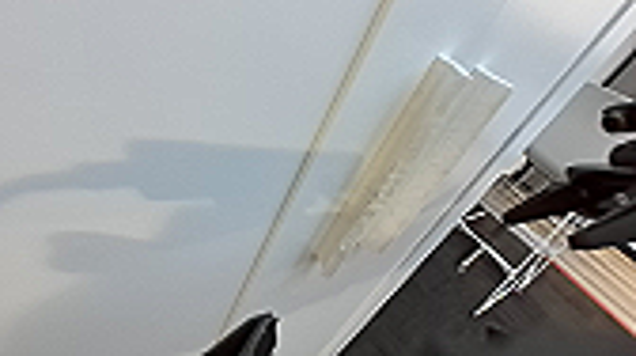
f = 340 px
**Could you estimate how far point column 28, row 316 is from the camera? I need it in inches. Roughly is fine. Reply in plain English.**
The range from the camera to point column 28, row 316 is 8 inches.

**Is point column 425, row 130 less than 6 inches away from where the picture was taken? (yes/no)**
No

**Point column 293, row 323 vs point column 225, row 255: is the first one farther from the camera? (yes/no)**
Yes

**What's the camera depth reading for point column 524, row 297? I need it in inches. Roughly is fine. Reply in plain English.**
The camera sees point column 524, row 297 at a depth of 81 inches.

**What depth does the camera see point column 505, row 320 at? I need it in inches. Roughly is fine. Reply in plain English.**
Point column 505, row 320 appears at a camera distance of 71 inches.

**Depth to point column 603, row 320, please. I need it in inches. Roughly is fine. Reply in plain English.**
The camera is separated from point column 603, row 320 by 87 inches.

